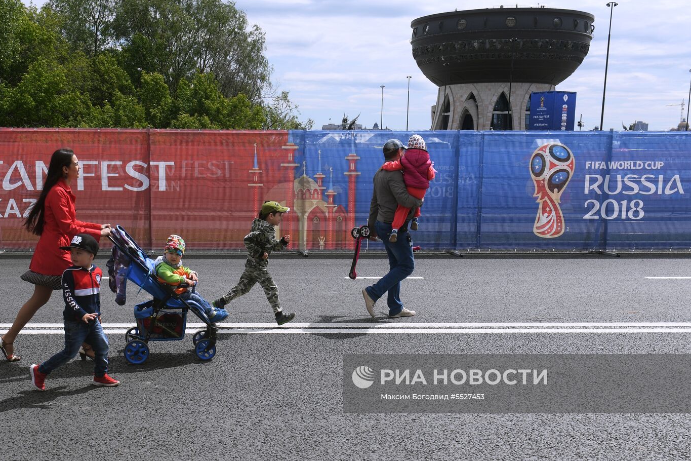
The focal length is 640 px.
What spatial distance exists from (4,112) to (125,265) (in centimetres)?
2913

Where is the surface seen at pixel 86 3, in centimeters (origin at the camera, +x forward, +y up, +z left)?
(5805, 2050, 2345)

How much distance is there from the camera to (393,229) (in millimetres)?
6494

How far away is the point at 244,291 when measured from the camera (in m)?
6.28

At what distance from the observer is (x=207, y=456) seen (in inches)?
138

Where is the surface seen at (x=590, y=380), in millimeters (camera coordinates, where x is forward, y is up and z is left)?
(4707, -1094, -1791)

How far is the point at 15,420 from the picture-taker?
3.99 meters

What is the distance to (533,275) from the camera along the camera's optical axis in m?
9.40

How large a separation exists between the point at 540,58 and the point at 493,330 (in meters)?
65.4

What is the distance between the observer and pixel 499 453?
11.7 ft

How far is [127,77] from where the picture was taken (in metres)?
46.1

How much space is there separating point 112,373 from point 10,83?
3268cm

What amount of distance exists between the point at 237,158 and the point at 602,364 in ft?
26.6

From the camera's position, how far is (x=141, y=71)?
51.0 meters

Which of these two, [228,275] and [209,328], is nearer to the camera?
[209,328]

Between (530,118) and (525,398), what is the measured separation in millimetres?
46564

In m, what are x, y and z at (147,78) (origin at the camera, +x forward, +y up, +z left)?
(39.01, 9.25, 12.03)

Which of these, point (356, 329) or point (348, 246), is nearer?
point (356, 329)

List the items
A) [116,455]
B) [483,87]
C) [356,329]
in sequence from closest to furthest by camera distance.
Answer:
[116,455] < [356,329] < [483,87]

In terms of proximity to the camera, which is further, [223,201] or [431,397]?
[223,201]

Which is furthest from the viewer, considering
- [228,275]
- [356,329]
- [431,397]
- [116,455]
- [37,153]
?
[37,153]

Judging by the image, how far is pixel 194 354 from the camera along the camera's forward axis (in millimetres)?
5382

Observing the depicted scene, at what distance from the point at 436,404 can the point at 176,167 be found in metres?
8.54
